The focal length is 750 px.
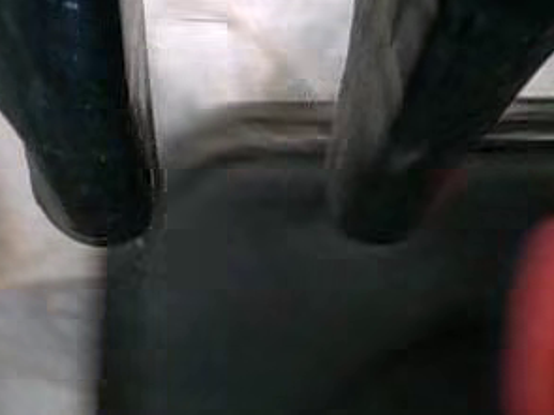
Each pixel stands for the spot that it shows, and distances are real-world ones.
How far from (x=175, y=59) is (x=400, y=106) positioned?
59.1 centimetres

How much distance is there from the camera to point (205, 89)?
2.142 ft

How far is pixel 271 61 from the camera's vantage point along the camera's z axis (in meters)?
0.66

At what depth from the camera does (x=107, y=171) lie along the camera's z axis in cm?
7.5

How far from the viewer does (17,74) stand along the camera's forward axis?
6.2cm

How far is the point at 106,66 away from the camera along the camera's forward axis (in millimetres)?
62

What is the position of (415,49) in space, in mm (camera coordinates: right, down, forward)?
(12, -14, 68)

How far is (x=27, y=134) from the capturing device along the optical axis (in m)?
0.07

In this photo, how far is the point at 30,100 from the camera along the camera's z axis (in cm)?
6.4

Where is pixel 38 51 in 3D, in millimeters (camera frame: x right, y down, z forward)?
(-19, -12, 59)

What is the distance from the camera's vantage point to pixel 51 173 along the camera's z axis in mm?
74

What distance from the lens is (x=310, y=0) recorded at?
2.129 ft

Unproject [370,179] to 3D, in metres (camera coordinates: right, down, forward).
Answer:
(0.011, -0.003, 0.087)
